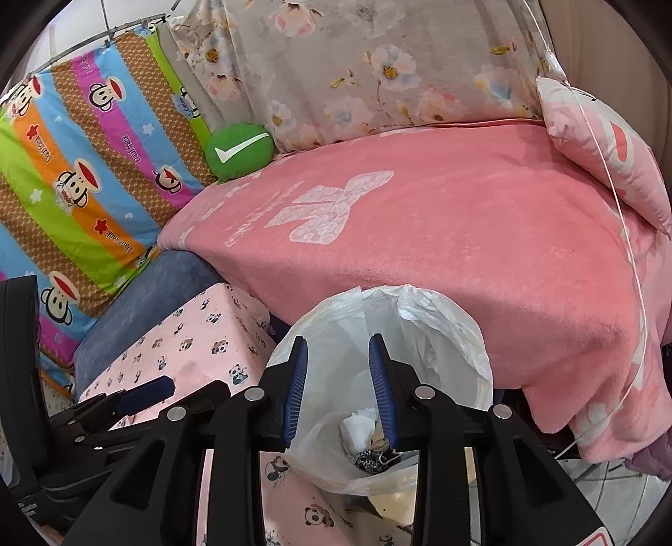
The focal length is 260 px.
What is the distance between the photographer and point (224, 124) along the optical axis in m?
1.067

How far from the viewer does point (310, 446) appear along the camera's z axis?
25.0 centimetres

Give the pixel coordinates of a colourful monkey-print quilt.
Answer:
(84, 168)

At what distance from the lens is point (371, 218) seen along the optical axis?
42.0 centimetres

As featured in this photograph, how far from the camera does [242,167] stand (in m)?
1.094

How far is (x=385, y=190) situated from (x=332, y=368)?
0.339 meters

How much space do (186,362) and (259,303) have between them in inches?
11.27

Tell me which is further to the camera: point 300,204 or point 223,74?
point 223,74

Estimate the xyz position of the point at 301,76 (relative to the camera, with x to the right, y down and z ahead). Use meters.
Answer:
(-0.136, -0.778, 0.746)

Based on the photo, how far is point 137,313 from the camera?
2.130ft

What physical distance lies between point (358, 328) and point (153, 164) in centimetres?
113.0

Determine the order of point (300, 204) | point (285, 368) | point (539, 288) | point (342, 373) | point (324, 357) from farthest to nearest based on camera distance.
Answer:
1. point (300, 204)
2. point (342, 373)
3. point (324, 357)
4. point (539, 288)
5. point (285, 368)

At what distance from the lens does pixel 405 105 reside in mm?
701

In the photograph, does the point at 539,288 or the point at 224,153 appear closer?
the point at 539,288

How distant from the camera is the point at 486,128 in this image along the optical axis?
572 mm

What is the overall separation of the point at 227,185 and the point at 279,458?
113.8cm

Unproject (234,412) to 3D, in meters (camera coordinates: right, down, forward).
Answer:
(-0.032, 0.041, 0.071)

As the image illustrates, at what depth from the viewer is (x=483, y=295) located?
25.5 centimetres
